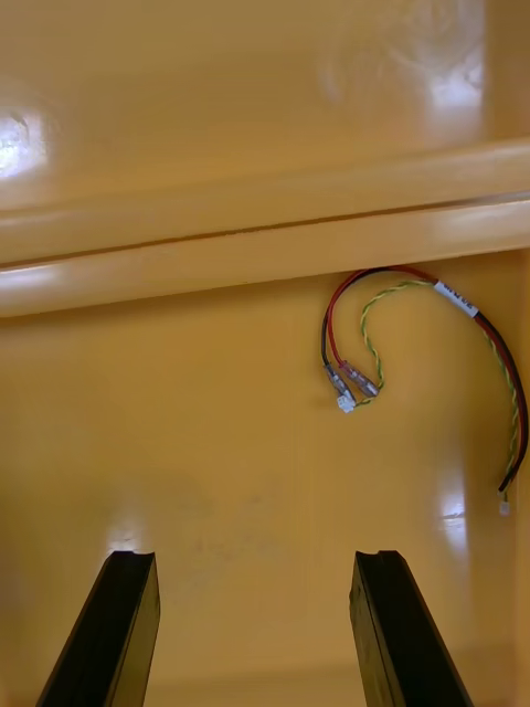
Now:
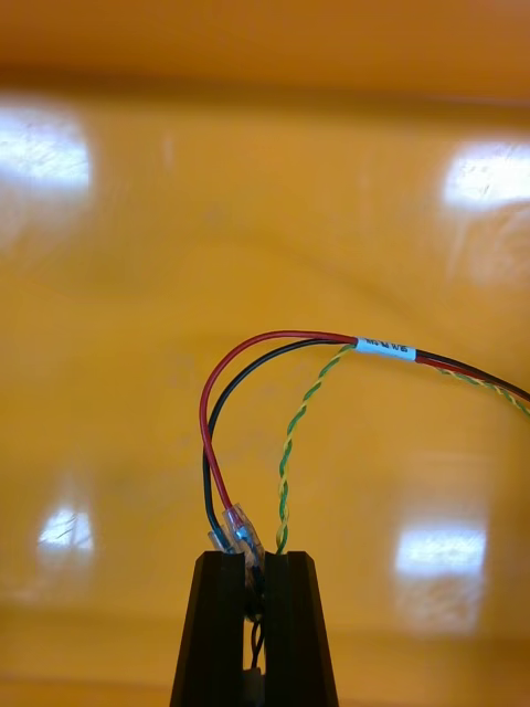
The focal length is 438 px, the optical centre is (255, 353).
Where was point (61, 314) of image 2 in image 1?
[77, 475]
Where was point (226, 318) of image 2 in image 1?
[201, 453]
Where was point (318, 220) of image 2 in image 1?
[252, 369]
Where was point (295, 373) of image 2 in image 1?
[263, 481]
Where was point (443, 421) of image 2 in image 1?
[387, 491]
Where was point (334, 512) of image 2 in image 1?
[319, 573]
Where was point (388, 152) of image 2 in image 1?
[292, 311]
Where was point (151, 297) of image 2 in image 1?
[141, 450]
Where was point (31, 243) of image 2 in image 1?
[44, 431]
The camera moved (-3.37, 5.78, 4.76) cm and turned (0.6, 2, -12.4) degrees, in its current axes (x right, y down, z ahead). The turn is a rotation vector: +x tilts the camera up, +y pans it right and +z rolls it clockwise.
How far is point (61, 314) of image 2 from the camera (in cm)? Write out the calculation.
In image 1: (77, 475)
Lens distortion: small
Corrected for the turn = (77, 475) rotated by (-0.6, -2, 12.4) degrees = (35, 438)
Disparity in y = 438 - 314 = 124 px
Pixels from centre = 438 - 353 = 85 px
Depth = (focal length * move down - pixels from centre * move ahead) / disparity = (438 * 5.78 - 85 * 4.76) / 124 = (2531.64 - 404.6) / 124 = 2127.04 / 124 = 17.2 cm
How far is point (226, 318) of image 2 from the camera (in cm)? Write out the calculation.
In image 1: (201, 453)
Lens distortion: small
Corrected for the turn = (201, 453) rotated by (-0.6, -2, 12.4) degrees = (164, 443)
Disparity in y = 443 - 318 = 125 px
Pixels from centre = 443 - 353 = 90 px
Depth = (focal length * move down - pixels from centre * move ahead) / disparity = (438 * 5.78 - 90 * 4.76) / 125 = (2531.64 - 428.4) / 125 = 2103.24 / 125 = 16.8 cm
